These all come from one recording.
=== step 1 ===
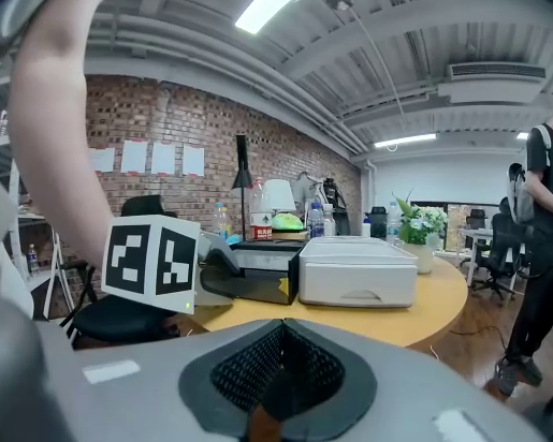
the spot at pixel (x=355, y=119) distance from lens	8 ft
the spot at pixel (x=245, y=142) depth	2 ft
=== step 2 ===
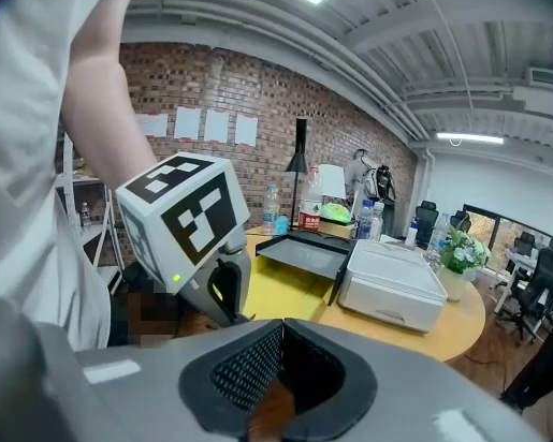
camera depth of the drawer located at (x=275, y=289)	1 ft
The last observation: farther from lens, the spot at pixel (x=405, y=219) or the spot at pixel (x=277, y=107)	the spot at pixel (x=405, y=219)
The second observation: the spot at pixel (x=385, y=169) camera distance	5 ft
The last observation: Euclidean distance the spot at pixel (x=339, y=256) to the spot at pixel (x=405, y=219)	15 ft
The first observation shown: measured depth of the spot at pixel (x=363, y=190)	14 ft
